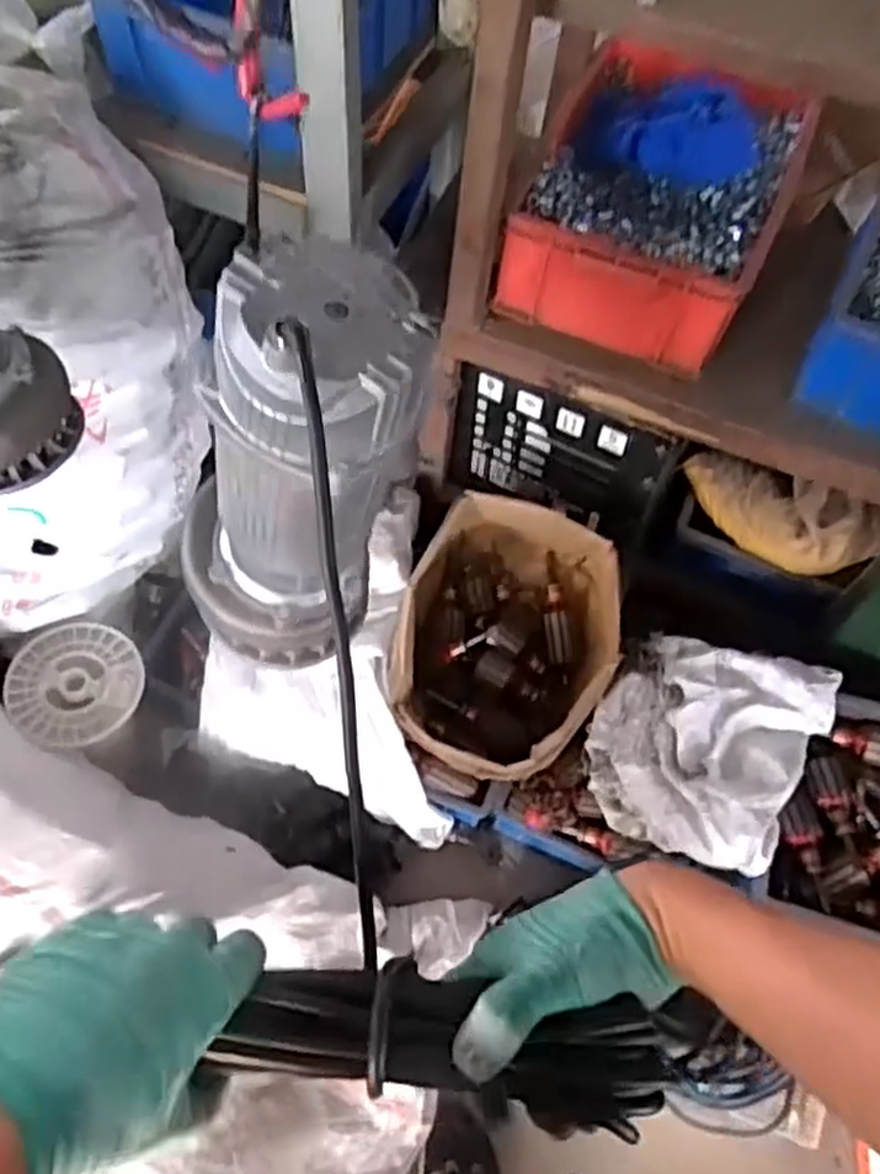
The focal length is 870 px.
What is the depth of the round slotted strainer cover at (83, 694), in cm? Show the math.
Opposite edges: (3, 686), (145, 686)
Real size: about 21.8 cm
Apparent size = 145 - 3 = 142 px
Depth = focal length * real size / apparent size = 870 * 21.8 / 142 = 133.6 cm
